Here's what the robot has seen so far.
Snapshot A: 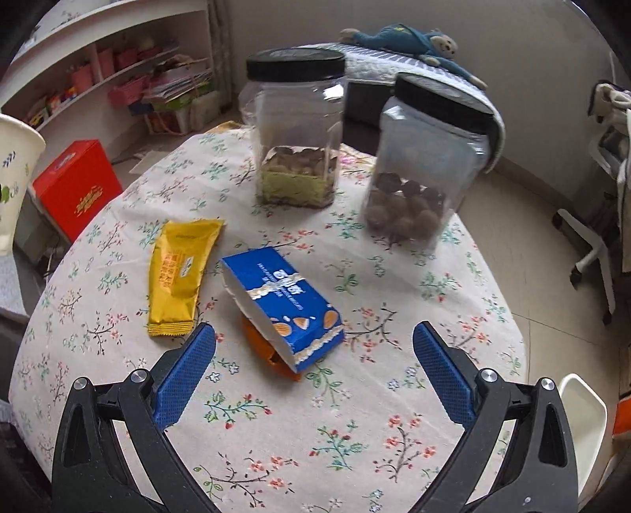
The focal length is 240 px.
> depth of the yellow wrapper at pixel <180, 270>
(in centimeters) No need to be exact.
21 cm.
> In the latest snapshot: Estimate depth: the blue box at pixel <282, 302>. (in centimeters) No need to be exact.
17 cm.
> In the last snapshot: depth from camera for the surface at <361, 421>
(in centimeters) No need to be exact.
15 cm.
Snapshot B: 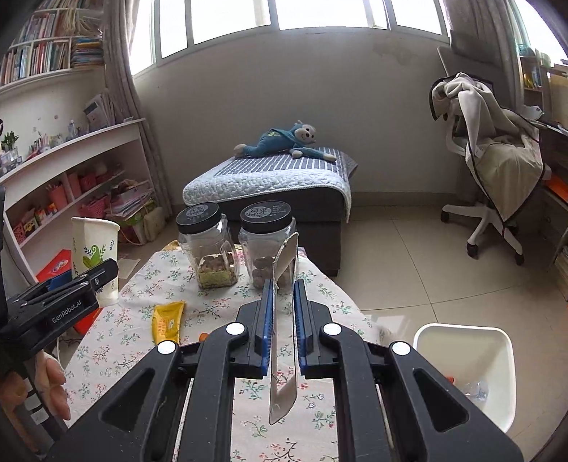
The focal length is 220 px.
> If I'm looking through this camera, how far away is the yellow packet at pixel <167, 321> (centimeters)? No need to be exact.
37 cm.
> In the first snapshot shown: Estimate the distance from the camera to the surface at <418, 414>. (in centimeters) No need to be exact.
15 cm.
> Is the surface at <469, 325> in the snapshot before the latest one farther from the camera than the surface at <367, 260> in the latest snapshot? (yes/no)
No.
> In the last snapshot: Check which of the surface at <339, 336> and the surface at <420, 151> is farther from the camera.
The surface at <420, 151>.
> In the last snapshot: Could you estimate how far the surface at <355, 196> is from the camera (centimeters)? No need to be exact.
124 cm.
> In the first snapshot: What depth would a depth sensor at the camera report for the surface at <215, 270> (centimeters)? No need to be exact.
22 cm.
